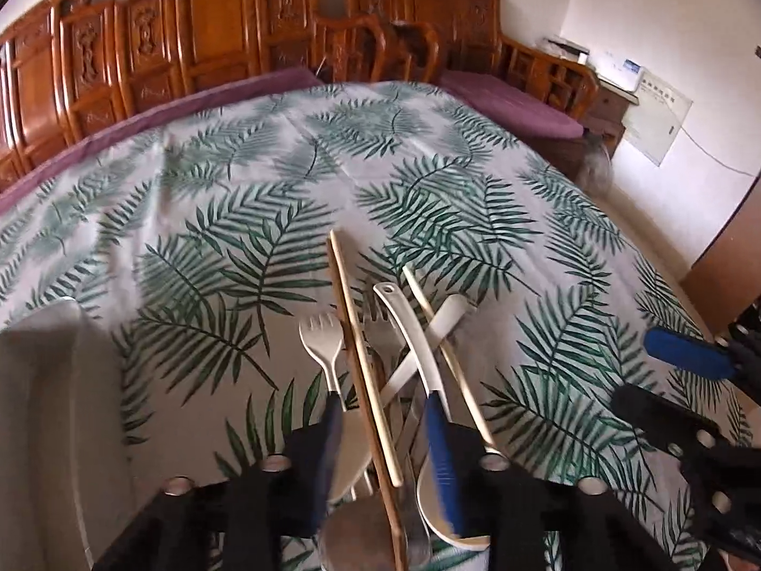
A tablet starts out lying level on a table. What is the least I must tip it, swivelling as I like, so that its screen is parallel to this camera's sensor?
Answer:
40°.
